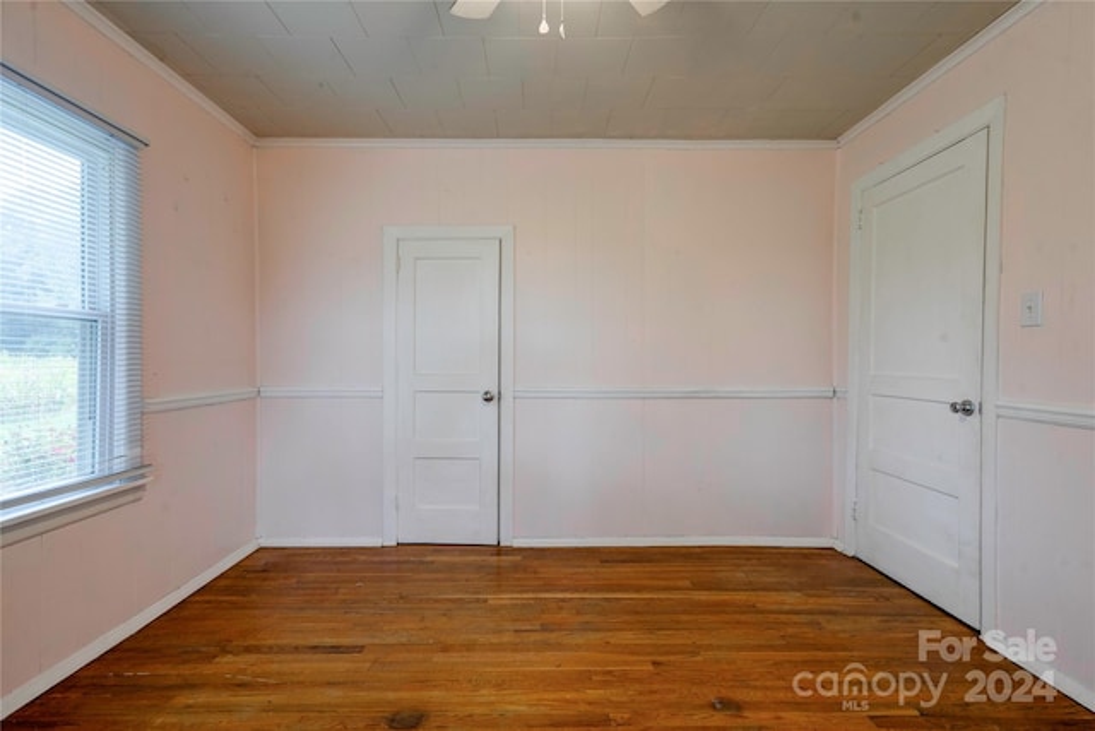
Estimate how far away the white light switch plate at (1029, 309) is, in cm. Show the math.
Opposite edges: (1031, 292), (1031, 327)
Real size ≈ 13.0 cm
Apparent size = 327 - 292 = 35 px
Focal length ≈ 510 px
Distance = focal length * real size / apparent size = 510 * 13.0 / 35 = 189.4 cm
